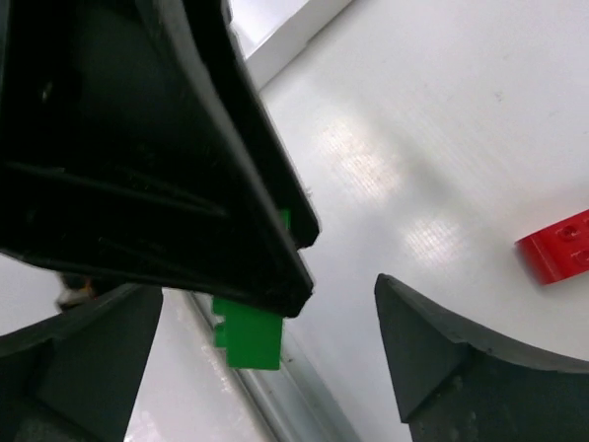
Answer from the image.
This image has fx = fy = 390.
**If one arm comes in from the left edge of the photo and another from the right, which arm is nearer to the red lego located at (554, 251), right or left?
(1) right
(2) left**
(1) right

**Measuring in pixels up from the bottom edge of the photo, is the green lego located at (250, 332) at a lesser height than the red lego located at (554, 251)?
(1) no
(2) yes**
(2) yes

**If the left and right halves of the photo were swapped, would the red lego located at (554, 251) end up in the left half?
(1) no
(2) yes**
(2) yes

